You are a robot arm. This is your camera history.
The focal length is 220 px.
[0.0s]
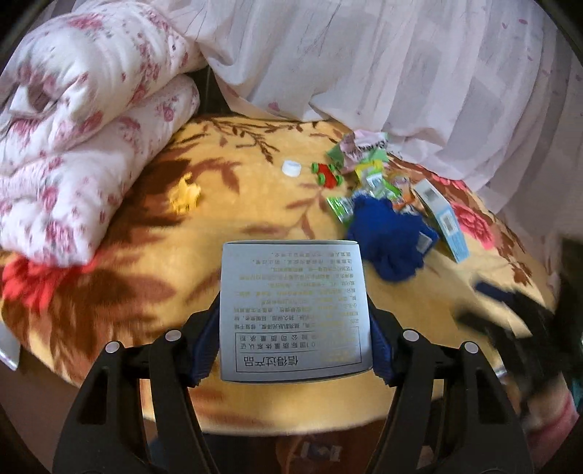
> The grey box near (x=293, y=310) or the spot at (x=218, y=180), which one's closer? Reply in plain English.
Out of the spot at (x=218, y=180) and the grey box near (x=293, y=310), closest to the camera is the grey box near (x=293, y=310).
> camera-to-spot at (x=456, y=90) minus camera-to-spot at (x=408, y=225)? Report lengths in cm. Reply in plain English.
Taking the spot at (x=408, y=225) as the reference, the spot at (x=456, y=90) is farther away by 18.6 cm.
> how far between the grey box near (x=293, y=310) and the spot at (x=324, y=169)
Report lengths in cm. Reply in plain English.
A string stretched from the grey box near (x=293, y=310) to the spot at (x=324, y=169) would measure 34.0 cm.
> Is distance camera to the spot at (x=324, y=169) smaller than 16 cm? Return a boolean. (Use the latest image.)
false
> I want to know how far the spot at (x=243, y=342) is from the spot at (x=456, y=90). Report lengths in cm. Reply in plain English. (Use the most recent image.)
The actual distance between the spot at (x=243, y=342) and the spot at (x=456, y=90) is close to 76.2 cm.
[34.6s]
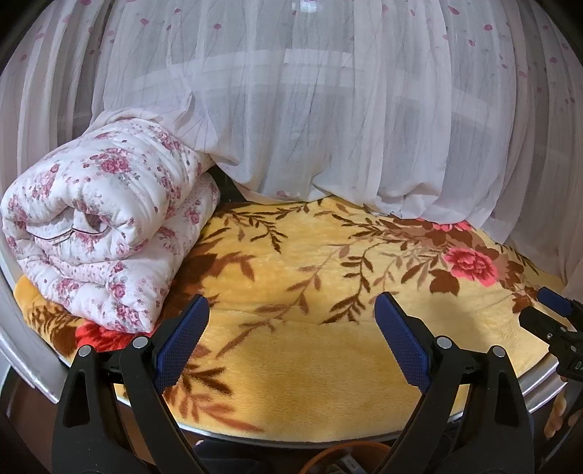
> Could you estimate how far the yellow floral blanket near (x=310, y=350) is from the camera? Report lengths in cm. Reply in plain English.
Looking through the camera, the yellow floral blanket near (x=310, y=350) is about 28.4 cm away.
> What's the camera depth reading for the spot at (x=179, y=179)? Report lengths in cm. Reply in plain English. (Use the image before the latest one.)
The spot at (x=179, y=179) appears at a camera distance of 30.7 cm.
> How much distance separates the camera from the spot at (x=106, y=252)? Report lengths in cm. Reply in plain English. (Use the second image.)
The range from the camera to the spot at (x=106, y=252) is 26.6 cm.
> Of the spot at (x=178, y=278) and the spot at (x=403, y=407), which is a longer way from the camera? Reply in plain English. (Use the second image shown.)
Of the spot at (x=178, y=278) and the spot at (x=403, y=407), the camera is farther from the spot at (x=178, y=278).
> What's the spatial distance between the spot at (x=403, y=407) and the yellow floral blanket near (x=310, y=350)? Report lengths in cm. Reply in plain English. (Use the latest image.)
The vector from the spot at (x=403, y=407) to the yellow floral blanket near (x=310, y=350) has a length of 15.6 cm.
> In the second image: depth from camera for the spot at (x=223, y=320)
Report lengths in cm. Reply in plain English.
The spot at (x=223, y=320) sits 33.0 cm from the camera.
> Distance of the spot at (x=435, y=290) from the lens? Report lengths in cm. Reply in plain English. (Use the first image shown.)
In camera coordinates, the spot at (x=435, y=290) has a depth of 23.9 cm.
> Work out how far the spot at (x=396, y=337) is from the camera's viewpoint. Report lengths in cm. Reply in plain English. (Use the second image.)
The spot at (x=396, y=337) sits 8.7 cm from the camera.
